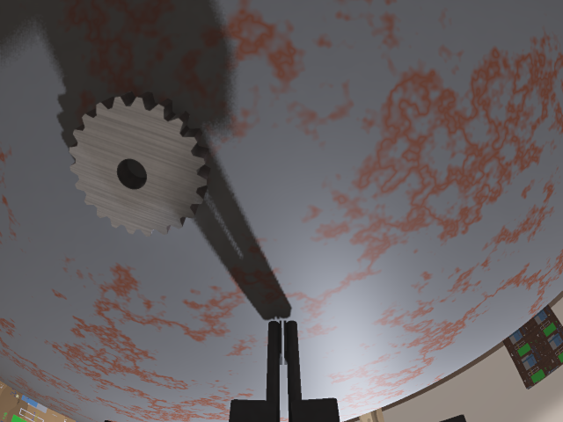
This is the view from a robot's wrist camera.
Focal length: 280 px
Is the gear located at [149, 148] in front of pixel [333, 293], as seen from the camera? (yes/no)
Yes
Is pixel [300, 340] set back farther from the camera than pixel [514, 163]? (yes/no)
Yes
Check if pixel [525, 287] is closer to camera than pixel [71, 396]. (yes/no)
Yes
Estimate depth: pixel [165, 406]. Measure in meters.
0.20 m
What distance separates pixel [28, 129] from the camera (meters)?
0.06 m
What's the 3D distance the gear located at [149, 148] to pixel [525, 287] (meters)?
0.22 m
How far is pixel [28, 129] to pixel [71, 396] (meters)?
0.36 m
